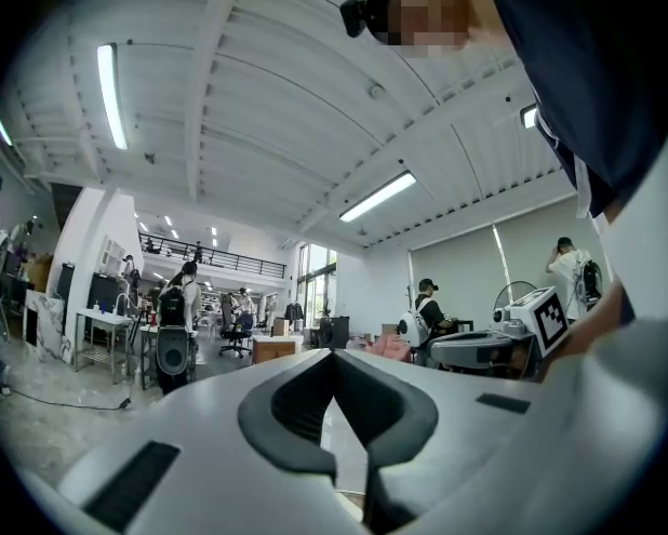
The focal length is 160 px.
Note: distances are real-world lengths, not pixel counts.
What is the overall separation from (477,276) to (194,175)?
15.646 ft

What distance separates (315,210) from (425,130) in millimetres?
2060

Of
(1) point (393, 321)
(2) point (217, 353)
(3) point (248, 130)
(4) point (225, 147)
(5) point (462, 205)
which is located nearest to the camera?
(3) point (248, 130)

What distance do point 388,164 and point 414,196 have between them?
2.772 ft

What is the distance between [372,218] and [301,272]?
8.262 feet

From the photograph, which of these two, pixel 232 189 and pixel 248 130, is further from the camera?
pixel 232 189

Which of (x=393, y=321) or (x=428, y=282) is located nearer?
(x=428, y=282)

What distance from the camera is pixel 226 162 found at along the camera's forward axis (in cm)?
181.0

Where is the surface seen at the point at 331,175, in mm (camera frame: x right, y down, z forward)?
(-36, -1331, 2176)

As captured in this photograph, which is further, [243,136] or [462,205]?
[462,205]

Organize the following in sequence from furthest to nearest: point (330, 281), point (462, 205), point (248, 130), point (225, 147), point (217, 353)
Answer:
point (330, 281) > point (462, 205) > point (217, 353) > point (225, 147) > point (248, 130)

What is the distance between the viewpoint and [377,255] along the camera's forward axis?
3.99m

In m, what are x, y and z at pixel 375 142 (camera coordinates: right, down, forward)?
(0.482, -1.448, 1.585)

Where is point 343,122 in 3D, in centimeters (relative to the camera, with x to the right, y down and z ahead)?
(10.1, -152.2, 138.1)

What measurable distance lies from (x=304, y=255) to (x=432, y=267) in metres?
3.40

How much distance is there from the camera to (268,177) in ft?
7.20

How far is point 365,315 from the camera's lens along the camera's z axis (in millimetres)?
3950

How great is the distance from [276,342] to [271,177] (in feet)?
7.79

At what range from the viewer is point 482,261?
229.8cm

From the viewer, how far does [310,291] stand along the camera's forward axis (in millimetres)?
4578

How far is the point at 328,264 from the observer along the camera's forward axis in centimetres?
468.6

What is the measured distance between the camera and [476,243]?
94.95 inches

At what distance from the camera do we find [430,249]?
3112 millimetres
